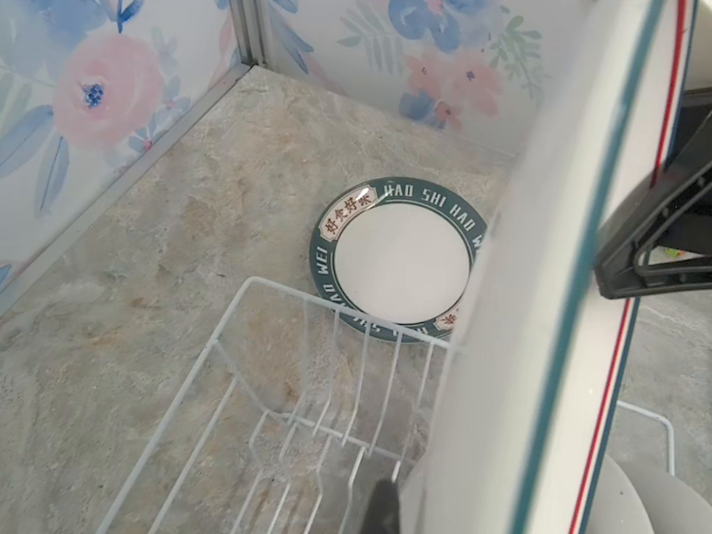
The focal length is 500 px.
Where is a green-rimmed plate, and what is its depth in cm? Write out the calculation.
Position in the image: (401, 260)
Edge pixels: (370, 316), (417, 178)
Apparent size = √((417 − 370)² + (316 − 178)²) = 146 px
Actual size ≈ 17.0 cm
Depth = focal length × actual size / apparent size = 500 × 17.0 / 146 = 58.2 cm
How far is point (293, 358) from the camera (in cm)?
47.4
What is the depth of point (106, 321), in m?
0.478
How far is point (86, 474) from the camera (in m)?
0.400
